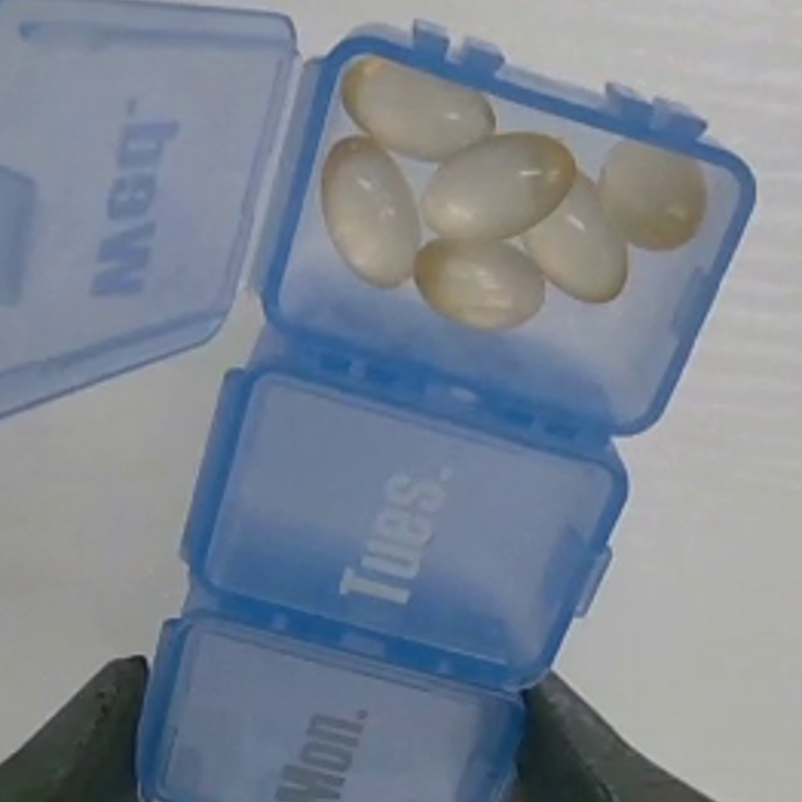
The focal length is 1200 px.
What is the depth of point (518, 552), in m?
0.116
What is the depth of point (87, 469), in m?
0.245
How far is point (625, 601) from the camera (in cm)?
24.0
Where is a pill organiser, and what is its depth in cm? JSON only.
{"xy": [479, 243], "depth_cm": 10.9}
